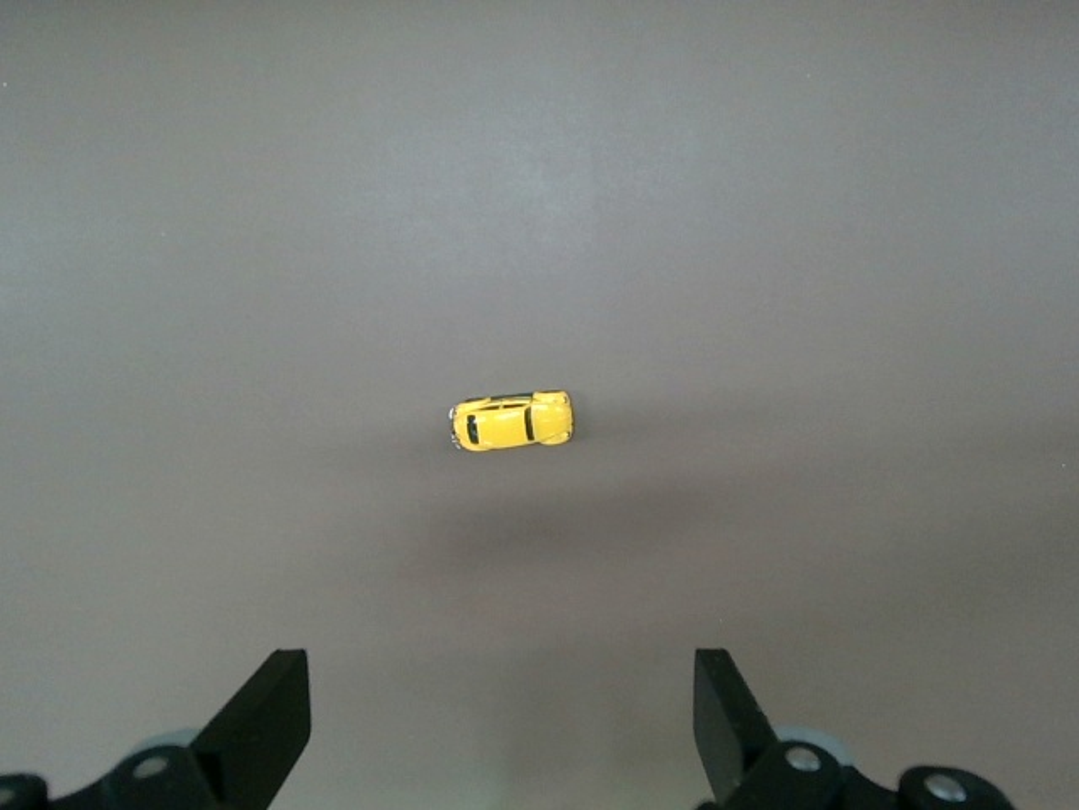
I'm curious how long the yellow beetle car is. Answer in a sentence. The physical length of the yellow beetle car comes to roughly 4.2 inches.
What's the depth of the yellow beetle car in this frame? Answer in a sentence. The yellow beetle car has a depth from the camera of 22.4 inches.
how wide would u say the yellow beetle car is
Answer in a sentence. From the image, the width of the yellow beetle car is estimated at 1.7 inches.
